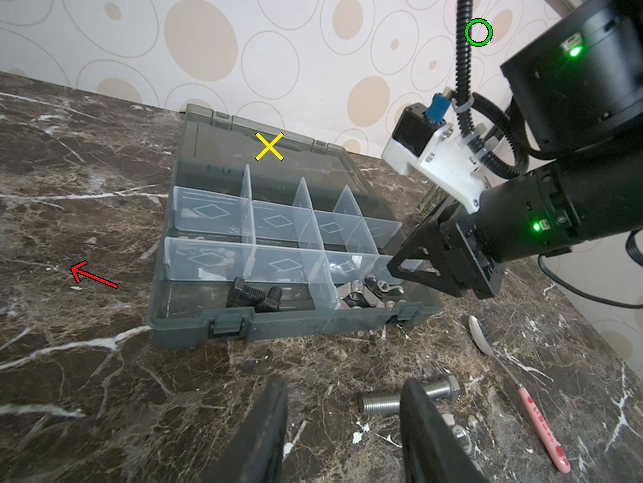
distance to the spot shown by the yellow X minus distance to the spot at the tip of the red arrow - 0.250 m.
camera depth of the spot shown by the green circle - 0.557 m.
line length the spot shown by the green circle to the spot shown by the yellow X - 0.509 m.
